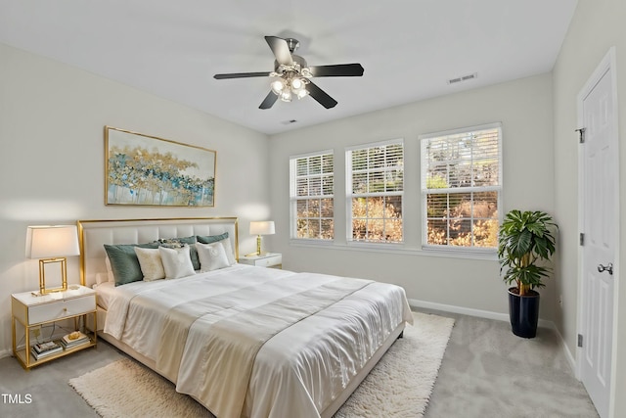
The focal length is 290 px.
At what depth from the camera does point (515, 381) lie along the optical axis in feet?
7.64

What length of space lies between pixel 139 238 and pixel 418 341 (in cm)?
344

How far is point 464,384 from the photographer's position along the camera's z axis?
7.55 feet

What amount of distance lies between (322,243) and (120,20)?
3.86 m

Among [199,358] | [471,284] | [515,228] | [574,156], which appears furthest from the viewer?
[471,284]

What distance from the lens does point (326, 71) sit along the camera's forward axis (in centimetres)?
245

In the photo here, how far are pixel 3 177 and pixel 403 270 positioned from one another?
4.61 m

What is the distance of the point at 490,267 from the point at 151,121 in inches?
185

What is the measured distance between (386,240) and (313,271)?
145 cm

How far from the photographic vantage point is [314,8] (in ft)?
7.34

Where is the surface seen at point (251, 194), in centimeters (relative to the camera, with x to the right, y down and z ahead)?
(-112, -27, 534)

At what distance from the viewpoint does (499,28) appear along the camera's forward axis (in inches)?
99.1

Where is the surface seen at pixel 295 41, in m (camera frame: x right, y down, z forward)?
(-0.15, -1.49, 2.60)

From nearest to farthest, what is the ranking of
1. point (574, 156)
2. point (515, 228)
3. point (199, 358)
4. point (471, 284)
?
point (199, 358)
point (574, 156)
point (515, 228)
point (471, 284)

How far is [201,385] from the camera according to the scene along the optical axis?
1.88 m

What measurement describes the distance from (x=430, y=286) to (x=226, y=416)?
3.20m

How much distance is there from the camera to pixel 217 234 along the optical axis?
4.53 m

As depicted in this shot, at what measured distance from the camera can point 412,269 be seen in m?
4.19

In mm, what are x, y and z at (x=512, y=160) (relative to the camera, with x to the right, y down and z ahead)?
(2397, -589, 3521)

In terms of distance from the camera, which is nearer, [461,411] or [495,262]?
[461,411]

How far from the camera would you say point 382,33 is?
2570 millimetres

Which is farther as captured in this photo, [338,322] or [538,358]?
[538,358]
